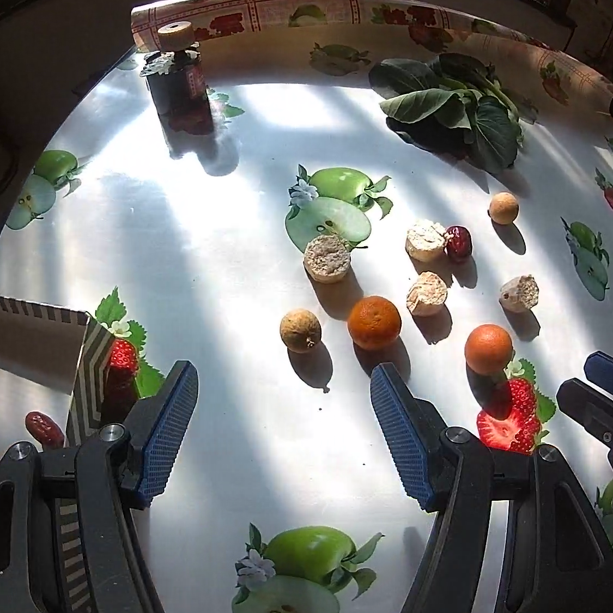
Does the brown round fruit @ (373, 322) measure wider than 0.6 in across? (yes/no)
yes
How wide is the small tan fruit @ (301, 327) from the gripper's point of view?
The real width of the small tan fruit @ (301, 327) is roughly 0.9 in.
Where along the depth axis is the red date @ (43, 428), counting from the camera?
Along the camera's viewing axis, the red date @ (43, 428) is 5.7 in out.
